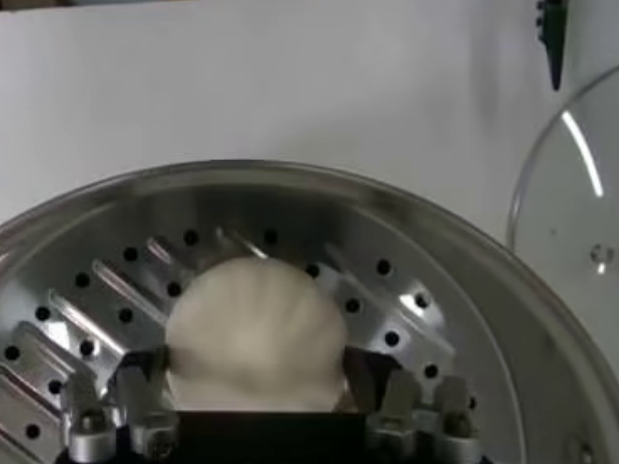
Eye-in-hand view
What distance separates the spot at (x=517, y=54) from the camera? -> 45.4 cm
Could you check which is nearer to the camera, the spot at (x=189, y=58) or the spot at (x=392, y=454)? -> the spot at (x=392, y=454)
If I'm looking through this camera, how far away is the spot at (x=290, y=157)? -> 41.2 cm
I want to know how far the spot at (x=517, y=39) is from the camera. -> 45.3 cm
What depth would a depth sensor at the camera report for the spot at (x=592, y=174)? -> 46.9 cm
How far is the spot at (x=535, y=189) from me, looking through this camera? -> 45.8 cm
